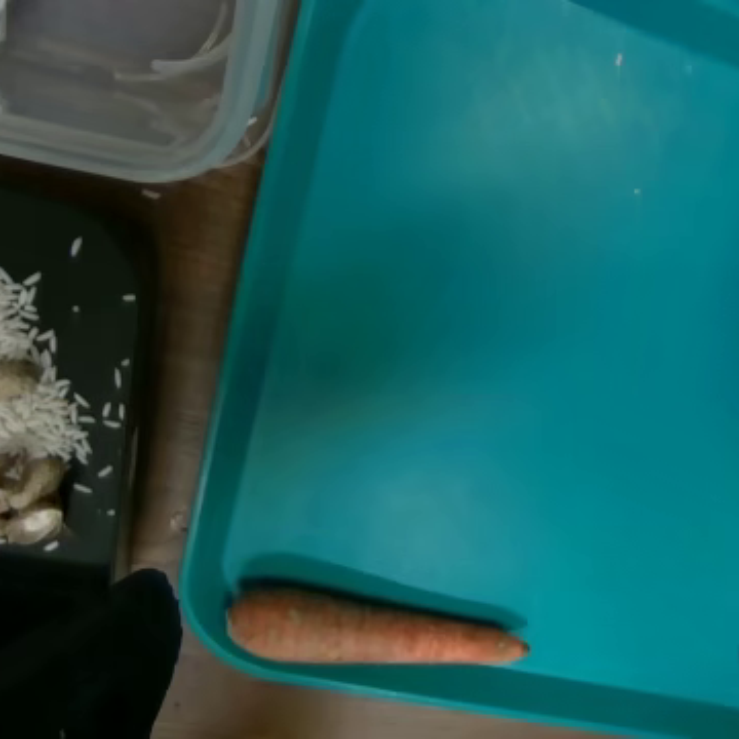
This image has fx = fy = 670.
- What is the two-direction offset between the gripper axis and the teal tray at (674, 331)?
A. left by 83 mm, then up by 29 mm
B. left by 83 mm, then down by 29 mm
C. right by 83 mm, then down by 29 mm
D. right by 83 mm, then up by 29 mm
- C
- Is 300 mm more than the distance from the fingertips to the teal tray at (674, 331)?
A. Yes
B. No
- A
